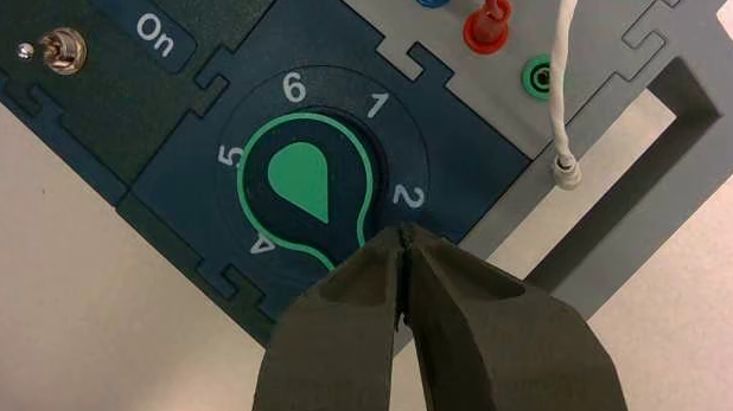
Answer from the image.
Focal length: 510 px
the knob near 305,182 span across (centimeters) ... 4
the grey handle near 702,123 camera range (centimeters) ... 16
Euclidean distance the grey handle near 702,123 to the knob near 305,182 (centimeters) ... 12
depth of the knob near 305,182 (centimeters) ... 15
